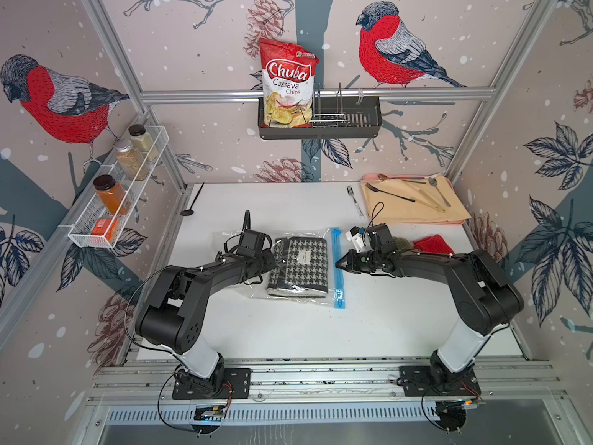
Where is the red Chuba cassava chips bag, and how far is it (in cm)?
(287, 69), 79.7 cm
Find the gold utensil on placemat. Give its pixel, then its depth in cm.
(435, 204), 115.2 cm
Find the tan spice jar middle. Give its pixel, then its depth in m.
(131, 161), 0.761 m
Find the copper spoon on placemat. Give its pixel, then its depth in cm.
(382, 177), 124.1 cm
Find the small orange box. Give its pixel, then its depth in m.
(104, 227), 0.684 m
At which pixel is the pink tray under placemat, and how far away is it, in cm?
(366, 179), 125.4 cm
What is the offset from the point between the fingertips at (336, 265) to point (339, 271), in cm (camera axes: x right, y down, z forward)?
1.1, 1.9, -1.3
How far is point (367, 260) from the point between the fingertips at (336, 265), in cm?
14.3
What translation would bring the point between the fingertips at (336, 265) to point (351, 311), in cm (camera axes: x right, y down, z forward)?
4.1, 13.1, -6.6
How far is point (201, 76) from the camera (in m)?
0.927
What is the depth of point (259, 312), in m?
0.887
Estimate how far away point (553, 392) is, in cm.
73.3
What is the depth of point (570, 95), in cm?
69.4
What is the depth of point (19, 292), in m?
0.537
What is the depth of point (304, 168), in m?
1.240
